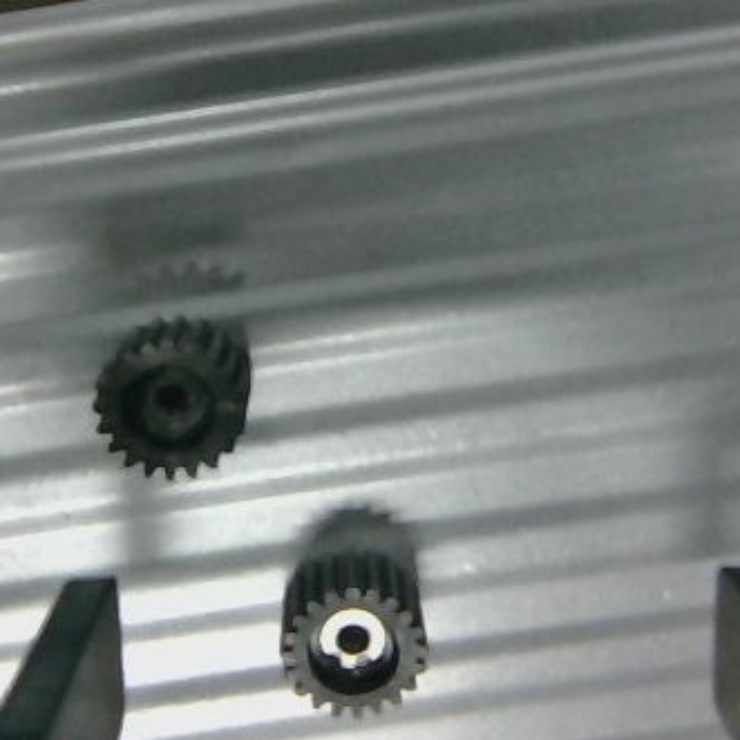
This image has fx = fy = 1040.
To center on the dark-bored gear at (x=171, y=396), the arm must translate left.
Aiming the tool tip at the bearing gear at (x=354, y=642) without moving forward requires 9mm left and 2mm down.
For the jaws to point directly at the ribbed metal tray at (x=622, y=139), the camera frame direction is up.
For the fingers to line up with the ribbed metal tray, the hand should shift 29mm right.
